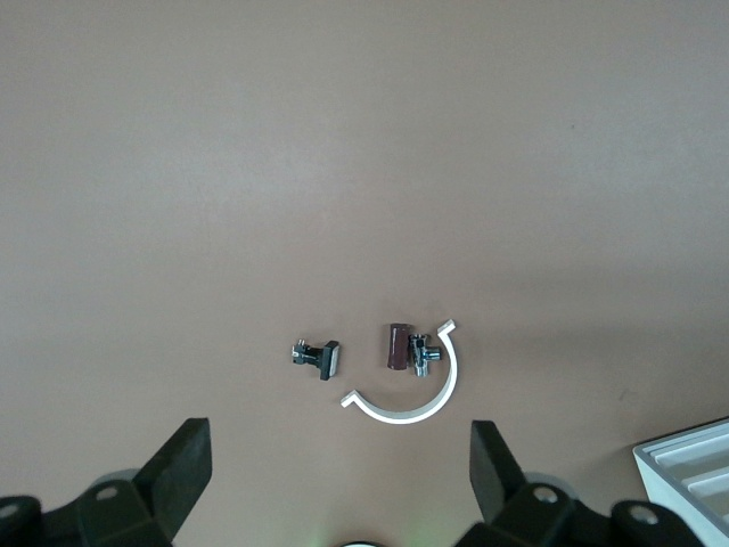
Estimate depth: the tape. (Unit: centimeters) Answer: not found
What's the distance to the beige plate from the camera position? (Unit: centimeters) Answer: not in this picture
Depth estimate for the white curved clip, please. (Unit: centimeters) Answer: 64.0
